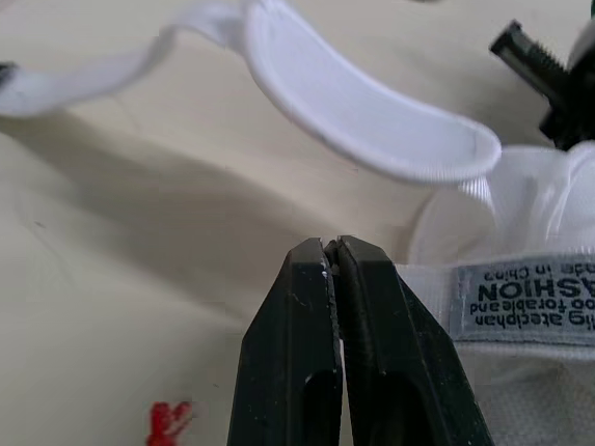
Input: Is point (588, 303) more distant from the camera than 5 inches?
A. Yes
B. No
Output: B.
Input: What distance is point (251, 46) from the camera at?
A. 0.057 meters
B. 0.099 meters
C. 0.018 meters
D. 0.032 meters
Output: B.
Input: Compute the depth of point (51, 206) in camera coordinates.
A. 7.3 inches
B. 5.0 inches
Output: B.
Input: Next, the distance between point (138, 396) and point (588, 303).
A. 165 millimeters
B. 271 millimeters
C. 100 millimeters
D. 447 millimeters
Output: C.
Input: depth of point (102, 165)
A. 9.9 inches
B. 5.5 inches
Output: B.
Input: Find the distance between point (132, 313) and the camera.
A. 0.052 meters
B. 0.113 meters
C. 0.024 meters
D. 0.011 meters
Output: B.
